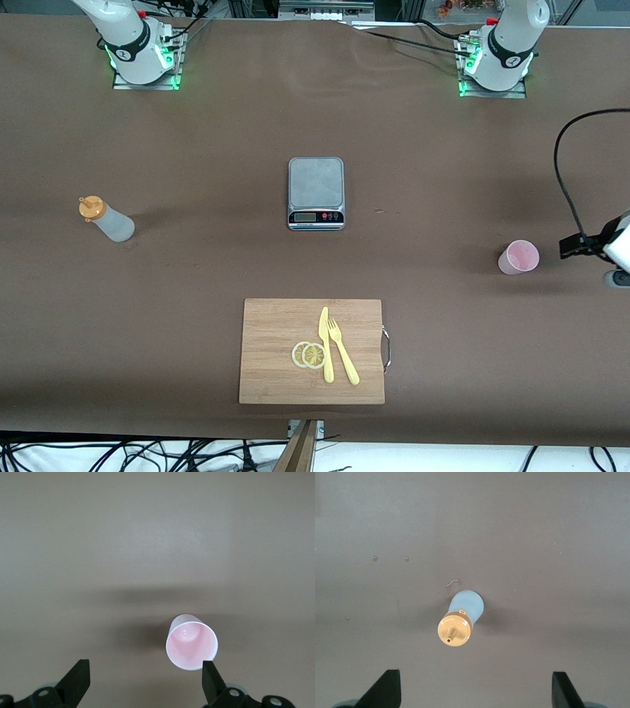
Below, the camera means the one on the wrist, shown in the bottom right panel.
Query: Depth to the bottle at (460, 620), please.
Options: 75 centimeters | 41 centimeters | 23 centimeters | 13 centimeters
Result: 41 centimeters
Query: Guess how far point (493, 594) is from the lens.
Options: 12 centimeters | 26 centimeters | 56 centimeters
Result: 56 centimeters
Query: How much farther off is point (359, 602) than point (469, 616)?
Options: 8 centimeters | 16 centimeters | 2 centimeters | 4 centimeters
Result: 16 centimeters
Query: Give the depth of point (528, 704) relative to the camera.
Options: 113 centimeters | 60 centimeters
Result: 60 centimeters
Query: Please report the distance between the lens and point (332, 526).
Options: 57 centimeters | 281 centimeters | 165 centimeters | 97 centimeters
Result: 57 centimeters
